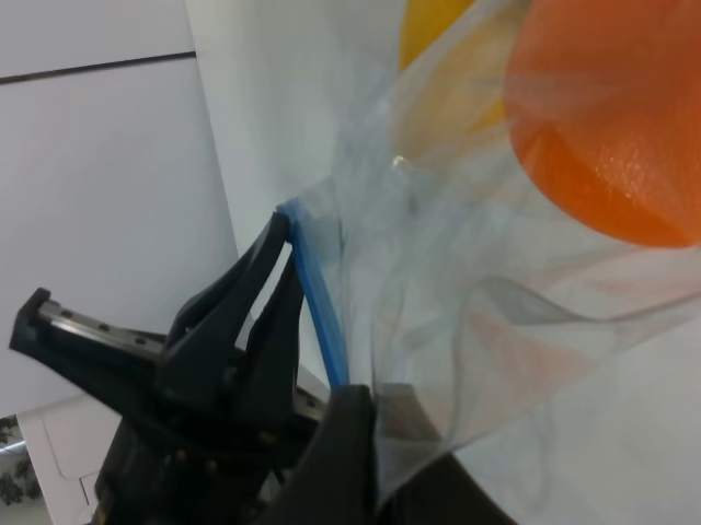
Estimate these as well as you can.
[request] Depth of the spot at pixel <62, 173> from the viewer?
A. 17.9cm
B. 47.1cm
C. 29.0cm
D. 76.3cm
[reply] D. 76.3cm
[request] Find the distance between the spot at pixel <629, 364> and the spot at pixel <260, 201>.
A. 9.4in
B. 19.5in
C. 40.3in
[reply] B. 19.5in
